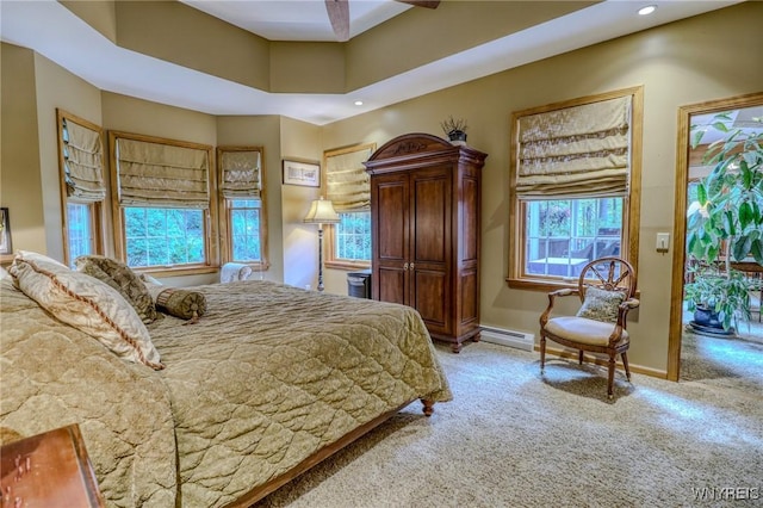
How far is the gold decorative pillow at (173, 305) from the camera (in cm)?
219.1
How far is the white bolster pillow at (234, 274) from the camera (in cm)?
445.3
